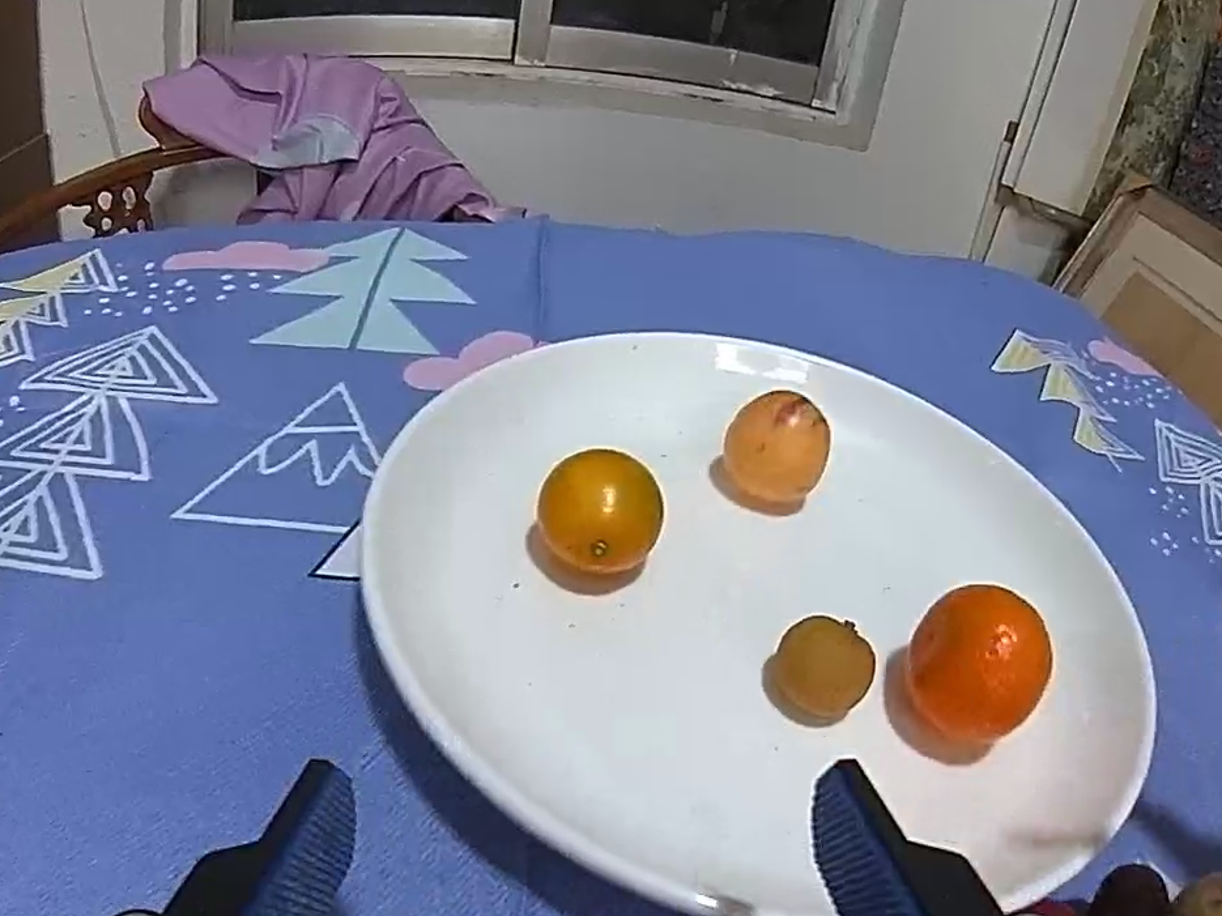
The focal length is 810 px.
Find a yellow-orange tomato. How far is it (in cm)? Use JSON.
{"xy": [596, 510], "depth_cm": 23.0}
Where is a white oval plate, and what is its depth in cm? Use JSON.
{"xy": [618, 723], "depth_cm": 21.5}
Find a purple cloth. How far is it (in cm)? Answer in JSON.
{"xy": [343, 144], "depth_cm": 82.8}
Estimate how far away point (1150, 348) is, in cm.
108.8
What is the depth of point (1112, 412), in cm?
42.8
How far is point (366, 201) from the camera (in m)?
0.852
